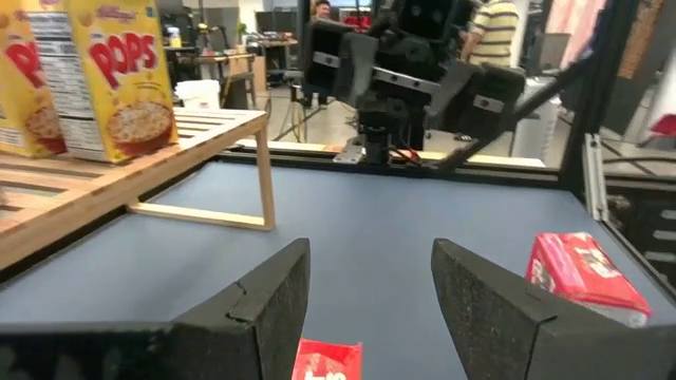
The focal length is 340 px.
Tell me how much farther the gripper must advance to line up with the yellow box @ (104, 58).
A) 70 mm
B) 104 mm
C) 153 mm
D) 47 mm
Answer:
C
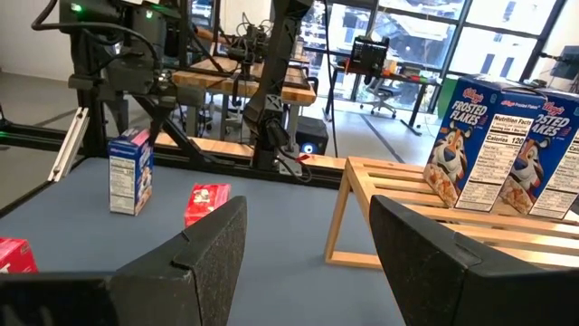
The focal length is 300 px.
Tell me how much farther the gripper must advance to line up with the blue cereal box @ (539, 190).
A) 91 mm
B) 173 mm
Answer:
B
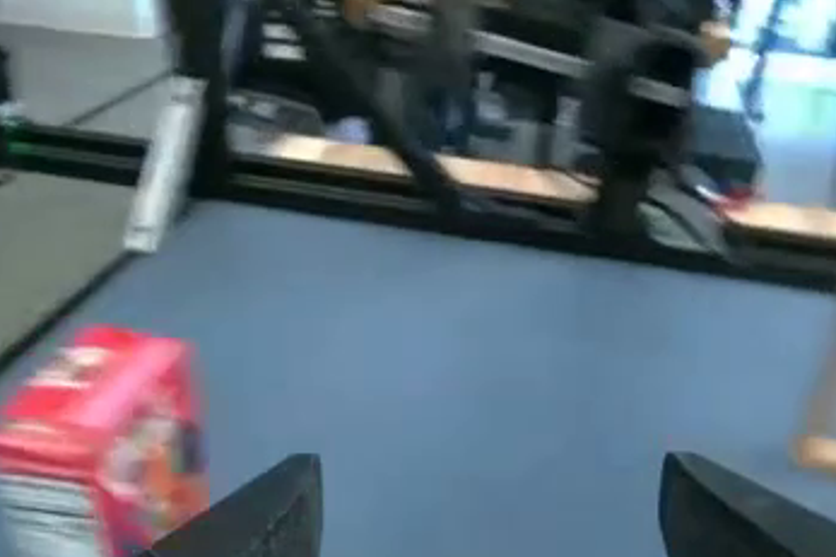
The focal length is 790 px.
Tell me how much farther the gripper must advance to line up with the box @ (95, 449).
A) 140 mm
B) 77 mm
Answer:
A
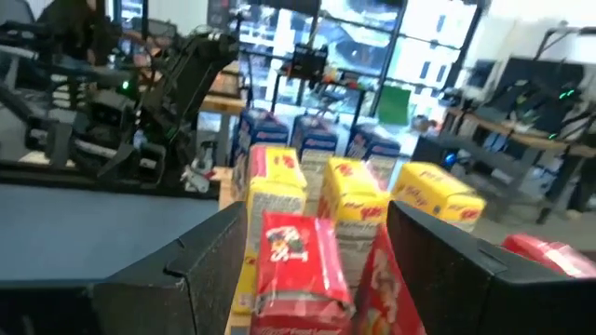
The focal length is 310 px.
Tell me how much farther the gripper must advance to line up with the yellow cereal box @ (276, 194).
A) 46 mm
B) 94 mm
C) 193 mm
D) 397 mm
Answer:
B
